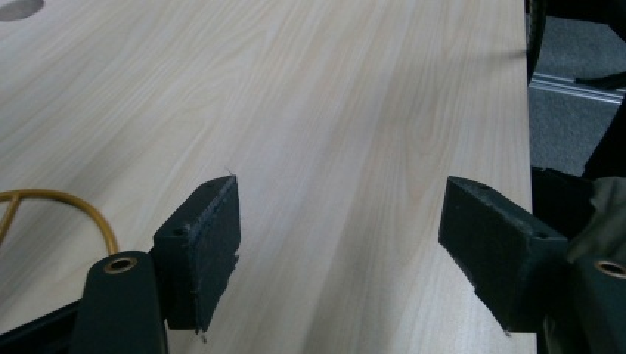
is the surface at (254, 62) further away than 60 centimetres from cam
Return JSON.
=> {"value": false}
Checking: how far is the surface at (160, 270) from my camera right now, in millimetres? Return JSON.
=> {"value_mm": 70}
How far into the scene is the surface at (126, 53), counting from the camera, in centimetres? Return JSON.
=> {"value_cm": 29.7}
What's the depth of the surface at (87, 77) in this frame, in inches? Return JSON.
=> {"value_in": 11.0}
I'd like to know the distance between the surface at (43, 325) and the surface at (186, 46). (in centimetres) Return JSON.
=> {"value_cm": 29.4}
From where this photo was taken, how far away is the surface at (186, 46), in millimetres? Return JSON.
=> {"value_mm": 301}
